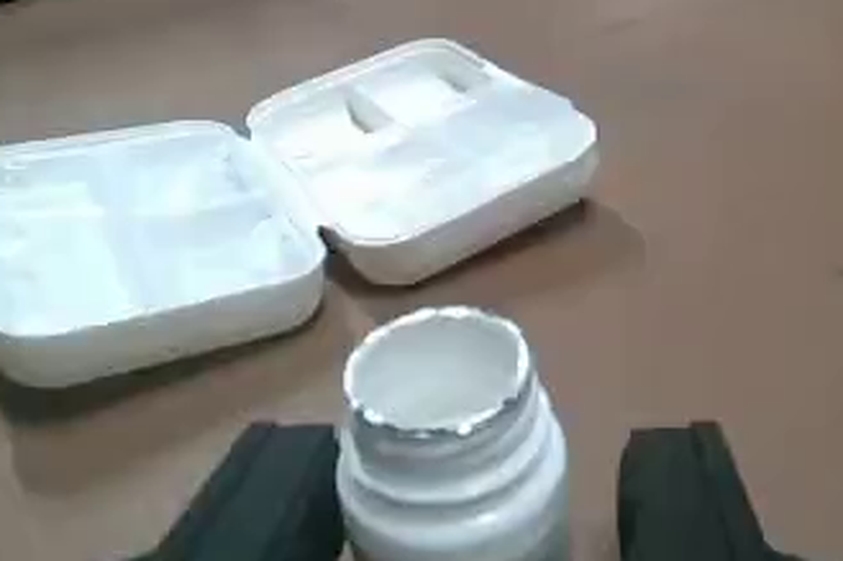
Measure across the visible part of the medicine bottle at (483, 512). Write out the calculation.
True size ≈ 3.1 cm
Opposite edges: (343, 519), (568, 508)
Size in the image = √((568 − 343)² + (519 − 508)²) = 225 px
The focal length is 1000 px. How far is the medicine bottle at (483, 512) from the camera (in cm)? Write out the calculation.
Distance = focal length × true size ÷ size in the image = 1000 × 3.1 ÷ 225 = 13.8 cm
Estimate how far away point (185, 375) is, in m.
0.224
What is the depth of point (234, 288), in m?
0.221
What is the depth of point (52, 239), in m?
0.247
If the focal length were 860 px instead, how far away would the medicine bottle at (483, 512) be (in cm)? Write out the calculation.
Distance = focal length × true size ÷ size in the image = 860 × 3.1 ÷ 225 = 11.8 cm
